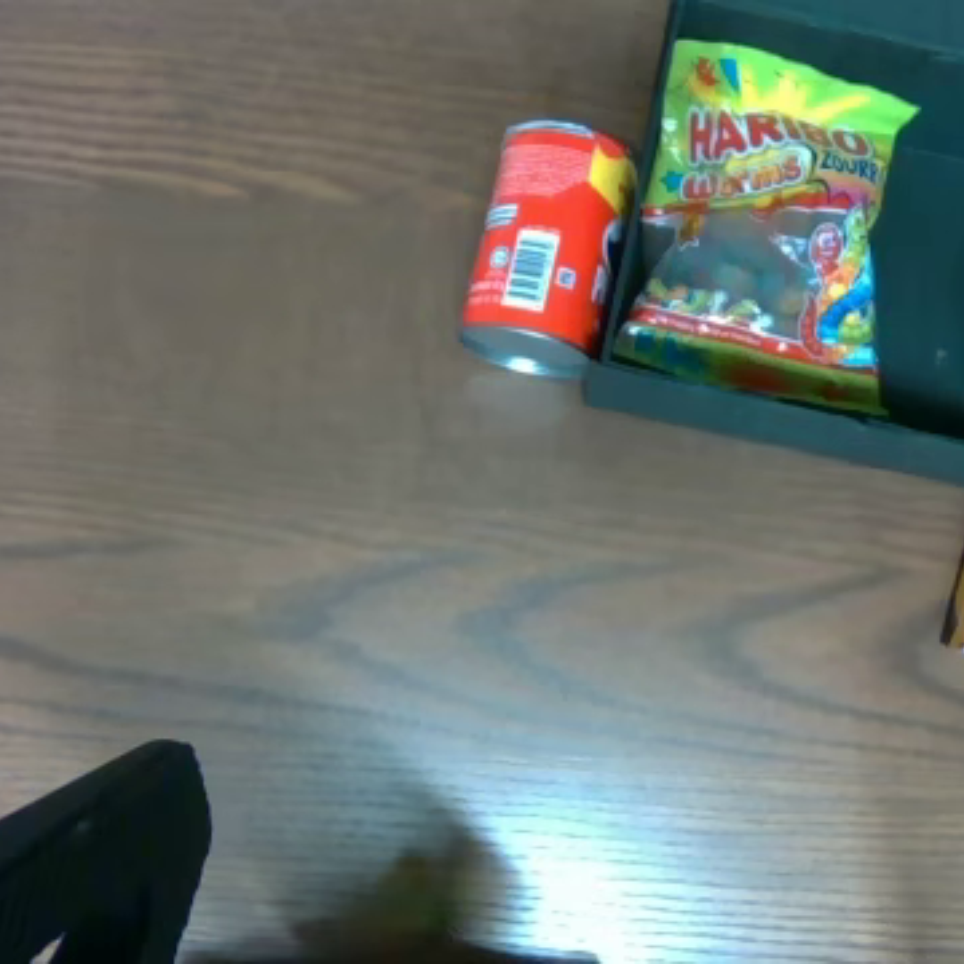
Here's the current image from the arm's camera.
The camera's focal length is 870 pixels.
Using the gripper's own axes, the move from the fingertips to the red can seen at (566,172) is 16 mm left, 24 mm up and 347 mm forward.
